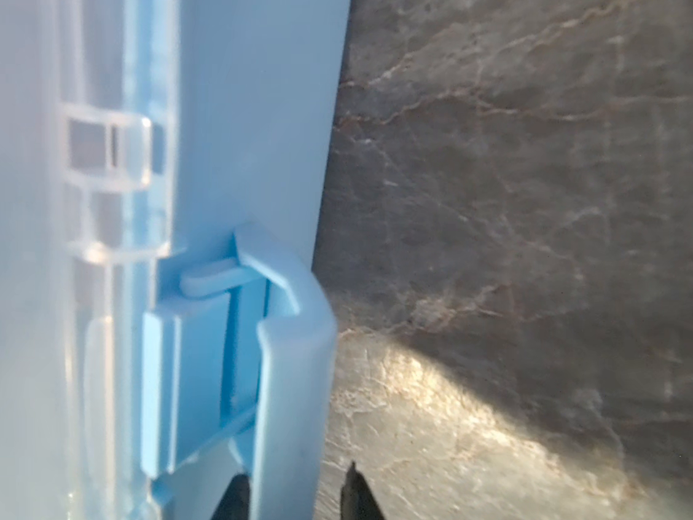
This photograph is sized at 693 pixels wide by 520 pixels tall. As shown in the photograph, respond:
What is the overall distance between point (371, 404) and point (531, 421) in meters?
0.045

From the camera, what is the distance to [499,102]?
0.106 m

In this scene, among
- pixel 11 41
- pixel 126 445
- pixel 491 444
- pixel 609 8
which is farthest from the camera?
pixel 491 444

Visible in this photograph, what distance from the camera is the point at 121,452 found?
2.84 inches

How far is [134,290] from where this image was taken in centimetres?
6.3

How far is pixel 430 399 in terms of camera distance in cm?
12.6

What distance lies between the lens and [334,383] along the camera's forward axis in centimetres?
14.0

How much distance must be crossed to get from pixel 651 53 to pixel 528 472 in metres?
0.096

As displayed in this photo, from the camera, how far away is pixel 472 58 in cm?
10.6

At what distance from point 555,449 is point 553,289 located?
0.129 feet

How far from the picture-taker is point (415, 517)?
0.136m

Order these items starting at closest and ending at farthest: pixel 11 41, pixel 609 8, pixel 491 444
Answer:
pixel 11 41 → pixel 609 8 → pixel 491 444

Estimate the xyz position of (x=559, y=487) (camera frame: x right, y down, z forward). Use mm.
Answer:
(54, 55, 116)

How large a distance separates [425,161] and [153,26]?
76mm

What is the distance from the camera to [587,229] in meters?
0.103

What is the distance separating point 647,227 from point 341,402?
3.67 inches

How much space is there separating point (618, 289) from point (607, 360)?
16 mm

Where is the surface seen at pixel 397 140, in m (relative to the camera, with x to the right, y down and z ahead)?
(0.013, -0.031, 0.117)

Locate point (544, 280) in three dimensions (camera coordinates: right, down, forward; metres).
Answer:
(0.047, 0.005, 0.109)

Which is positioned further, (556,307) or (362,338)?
(362,338)

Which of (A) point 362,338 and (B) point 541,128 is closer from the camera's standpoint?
(B) point 541,128

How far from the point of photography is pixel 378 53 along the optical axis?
4.54 inches

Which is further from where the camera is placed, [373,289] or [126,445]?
[373,289]
